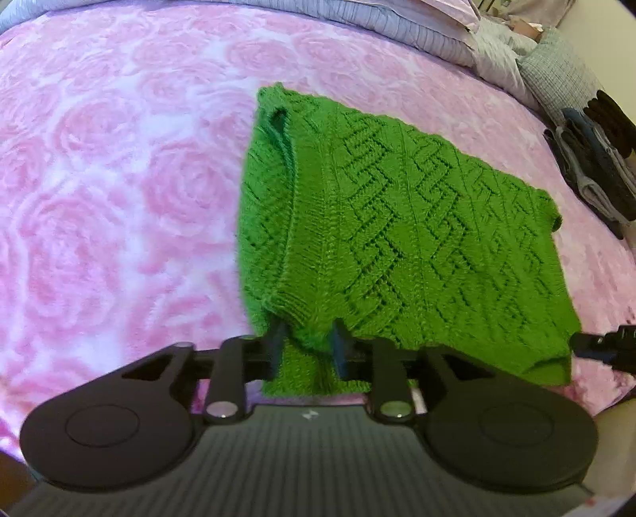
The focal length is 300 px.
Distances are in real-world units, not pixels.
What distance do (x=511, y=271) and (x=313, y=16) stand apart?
2.099 ft

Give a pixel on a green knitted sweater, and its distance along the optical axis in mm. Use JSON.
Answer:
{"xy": [381, 222], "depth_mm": 191}

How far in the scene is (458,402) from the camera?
2.21 inches

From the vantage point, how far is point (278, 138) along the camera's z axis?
0.694 feet

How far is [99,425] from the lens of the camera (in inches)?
1.68

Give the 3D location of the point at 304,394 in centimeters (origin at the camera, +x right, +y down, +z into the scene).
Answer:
(-0.3, 7.8, 14.4)

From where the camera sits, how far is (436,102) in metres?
0.438

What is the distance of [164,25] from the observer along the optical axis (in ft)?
1.224

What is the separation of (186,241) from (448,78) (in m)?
0.652

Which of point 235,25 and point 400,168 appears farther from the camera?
point 235,25

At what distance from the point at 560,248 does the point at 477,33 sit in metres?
0.629

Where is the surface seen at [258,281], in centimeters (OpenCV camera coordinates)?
(-2.9, 1.8, 16.4)

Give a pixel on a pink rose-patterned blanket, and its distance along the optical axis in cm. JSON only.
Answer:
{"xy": [119, 191], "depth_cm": 20.2}

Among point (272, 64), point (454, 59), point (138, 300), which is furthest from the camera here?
point (454, 59)

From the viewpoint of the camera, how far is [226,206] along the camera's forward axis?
22.0cm

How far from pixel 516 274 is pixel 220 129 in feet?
1.020

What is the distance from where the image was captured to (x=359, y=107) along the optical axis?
353 millimetres

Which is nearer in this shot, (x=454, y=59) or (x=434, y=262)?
(x=434, y=262)

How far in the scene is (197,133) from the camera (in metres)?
0.255
